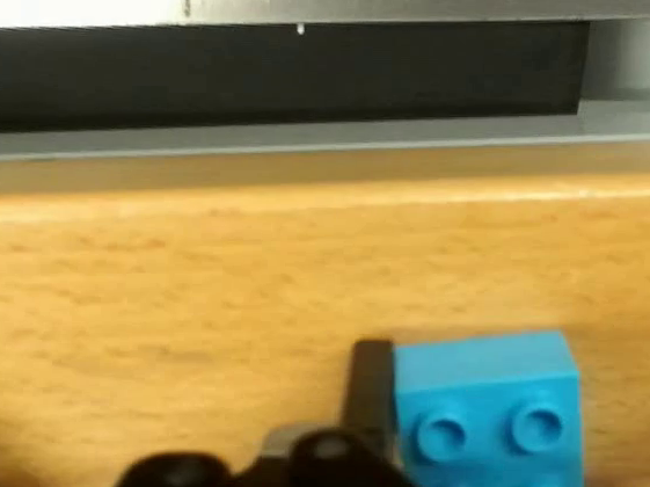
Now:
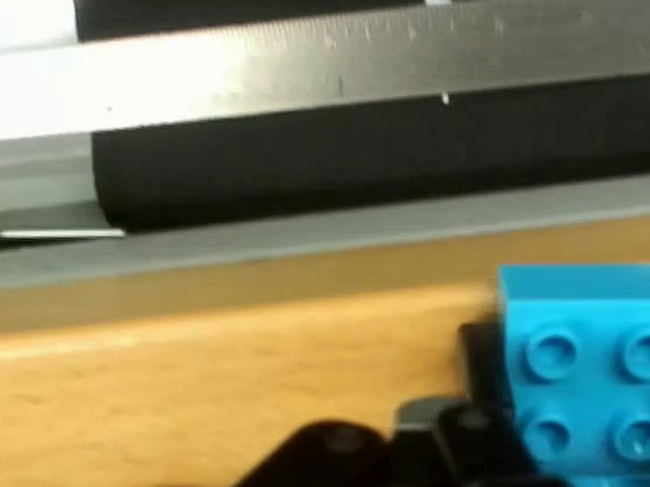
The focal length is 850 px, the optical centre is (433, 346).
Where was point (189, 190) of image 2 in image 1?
[18, 106]
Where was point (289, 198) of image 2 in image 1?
[128, 125]
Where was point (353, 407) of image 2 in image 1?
[126, 323]
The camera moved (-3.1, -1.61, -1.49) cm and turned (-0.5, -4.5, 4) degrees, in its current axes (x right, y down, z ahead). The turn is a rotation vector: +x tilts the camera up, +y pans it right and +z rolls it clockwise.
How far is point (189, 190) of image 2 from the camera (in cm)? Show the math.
Match in image 1: (18, 106)
Lens distortion: small
Without the rotation = (18, 106) rotated by (0.5, 4.5, -4) degrees = (82, 133)
Disparity in x = 82 − 189 = -107 px
Pixels from centre = 82 − 433 = -351 px
Depth = (focal length × move right − pixels from centre × move ahead) ÷ disparity = (850 × (-3.1) − (-351) × (-1.49)) ÷ (-107) = (-2635 − 522.99) ÷ (-107) = -3157.99 ÷ (-107) = 29.5 cm
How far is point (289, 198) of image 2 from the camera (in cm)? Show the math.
Match in image 1: (128, 125)
Lens distortion: small
Without the rotation = (128, 125) rotated by (0.5, 4.5, -4) degrees = (186, 142)
Disparity in x = 186 − 289 = -103 px
Pixels from centre = 186 − 433 = -247 px
Depth = (focal length × move right − pixels from centre × move ahead) ÷ disparity = (850 × (-3.1) − (-247) × (-1.49)) ÷ (-103) = (-2635 − 368.03) ÷ (-103) = -3003.03 ÷ (-103) = 29.2 cm
